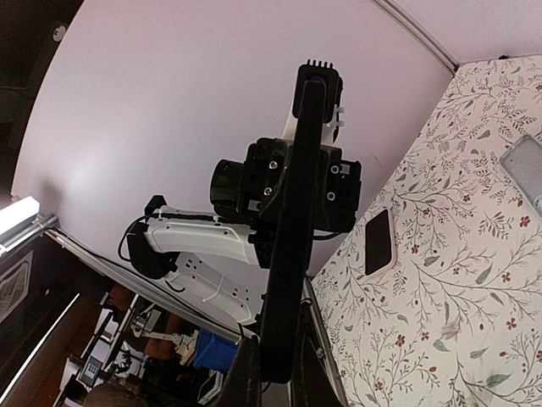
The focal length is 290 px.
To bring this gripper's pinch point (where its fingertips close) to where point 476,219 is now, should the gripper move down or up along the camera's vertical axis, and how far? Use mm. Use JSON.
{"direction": "up", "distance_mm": 27}

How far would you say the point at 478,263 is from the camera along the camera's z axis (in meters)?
0.32

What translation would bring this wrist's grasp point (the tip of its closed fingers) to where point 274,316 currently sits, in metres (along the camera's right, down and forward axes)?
(-0.001, -0.014, -0.002)

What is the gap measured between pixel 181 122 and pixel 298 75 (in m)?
0.50

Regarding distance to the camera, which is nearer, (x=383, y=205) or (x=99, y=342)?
(x=383, y=205)

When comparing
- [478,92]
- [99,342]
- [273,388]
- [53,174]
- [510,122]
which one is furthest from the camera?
[99,342]

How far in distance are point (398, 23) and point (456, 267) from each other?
0.62 metres

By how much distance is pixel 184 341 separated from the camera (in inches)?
51.79

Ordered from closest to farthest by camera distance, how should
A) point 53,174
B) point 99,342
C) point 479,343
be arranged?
1. point 479,343
2. point 53,174
3. point 99,342

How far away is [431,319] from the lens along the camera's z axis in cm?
34.7

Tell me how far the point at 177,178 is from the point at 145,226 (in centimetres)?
31.3

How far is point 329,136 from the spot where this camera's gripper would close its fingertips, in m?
0.21

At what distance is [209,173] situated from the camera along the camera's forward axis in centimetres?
70.0

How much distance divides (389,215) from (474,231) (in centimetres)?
22.4

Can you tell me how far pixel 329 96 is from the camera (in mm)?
234

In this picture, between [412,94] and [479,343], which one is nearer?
[479,343]

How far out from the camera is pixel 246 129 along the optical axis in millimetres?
675

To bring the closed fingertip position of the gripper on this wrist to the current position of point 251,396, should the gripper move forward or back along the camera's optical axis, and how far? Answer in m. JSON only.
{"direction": "back", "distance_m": 0.033}

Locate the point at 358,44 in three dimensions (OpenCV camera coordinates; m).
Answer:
(0.214, -0.392, 0.625)

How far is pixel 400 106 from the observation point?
2.225 feet

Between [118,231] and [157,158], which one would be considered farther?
[118,231]

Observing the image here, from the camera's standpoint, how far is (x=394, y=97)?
0.67 m

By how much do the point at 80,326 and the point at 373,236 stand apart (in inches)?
201.42

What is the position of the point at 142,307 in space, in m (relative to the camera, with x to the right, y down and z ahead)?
(-0.447, 0.360, 0.884)

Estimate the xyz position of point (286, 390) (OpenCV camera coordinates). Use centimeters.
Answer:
(3.0, 40.3, 53.1)

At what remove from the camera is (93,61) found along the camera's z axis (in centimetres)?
58.5

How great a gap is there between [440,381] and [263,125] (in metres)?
0.62
